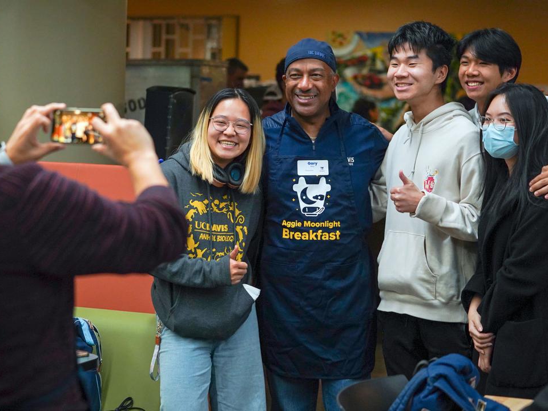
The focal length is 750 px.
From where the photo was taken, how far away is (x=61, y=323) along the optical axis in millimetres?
1351

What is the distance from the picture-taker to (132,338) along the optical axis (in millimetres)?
3304

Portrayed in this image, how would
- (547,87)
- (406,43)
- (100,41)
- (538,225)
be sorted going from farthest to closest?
(547,87), (100,41), (406,43), (538,225)

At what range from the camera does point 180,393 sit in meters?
2.61

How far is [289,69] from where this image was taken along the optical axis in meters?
2.98

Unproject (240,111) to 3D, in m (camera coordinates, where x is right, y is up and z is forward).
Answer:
(-0.12, 0.35, 2.78)

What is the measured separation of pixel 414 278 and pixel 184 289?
2.71 feet

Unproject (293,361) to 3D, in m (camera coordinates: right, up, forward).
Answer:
(0.07, -0.60, 2.92)

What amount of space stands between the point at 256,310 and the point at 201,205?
0.52m

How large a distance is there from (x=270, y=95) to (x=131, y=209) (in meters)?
5.32

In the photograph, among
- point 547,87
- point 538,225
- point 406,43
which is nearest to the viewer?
point 538,225

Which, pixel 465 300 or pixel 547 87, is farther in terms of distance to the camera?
pixel 547 87

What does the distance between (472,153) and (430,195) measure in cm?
27

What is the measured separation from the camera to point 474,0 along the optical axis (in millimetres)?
9398

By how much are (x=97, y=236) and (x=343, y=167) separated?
1744mm

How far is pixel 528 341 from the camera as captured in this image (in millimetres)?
2430

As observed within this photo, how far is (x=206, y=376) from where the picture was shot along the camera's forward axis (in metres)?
2.68

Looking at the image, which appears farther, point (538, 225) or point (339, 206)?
point (339, 206)

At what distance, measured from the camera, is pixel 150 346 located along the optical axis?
3277mm

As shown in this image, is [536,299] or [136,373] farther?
[136,373]

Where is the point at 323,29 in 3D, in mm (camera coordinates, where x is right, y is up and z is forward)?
(642, 2292, 9815)

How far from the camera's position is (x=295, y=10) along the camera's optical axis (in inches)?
388

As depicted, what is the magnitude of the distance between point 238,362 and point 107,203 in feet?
4.99
